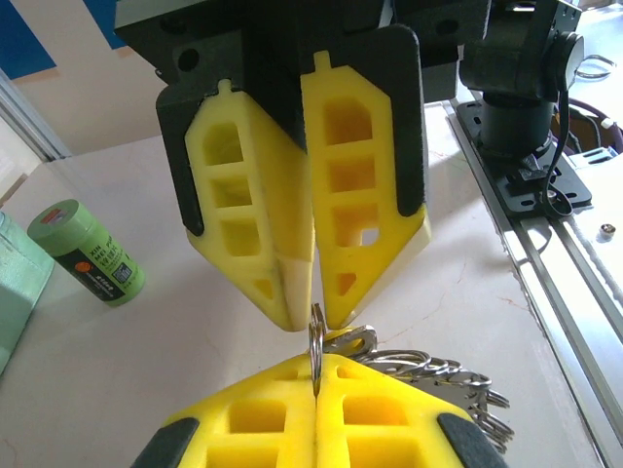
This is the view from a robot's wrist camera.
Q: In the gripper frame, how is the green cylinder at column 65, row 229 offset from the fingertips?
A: Left: 8.5 inches, then down: 2.6 inches, then forward: 8.9 inches.
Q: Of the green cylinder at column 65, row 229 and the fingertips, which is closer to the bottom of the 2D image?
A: The fingertips.
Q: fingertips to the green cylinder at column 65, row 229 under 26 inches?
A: Yes.
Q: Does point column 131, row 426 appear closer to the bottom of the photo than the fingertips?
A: Yes.
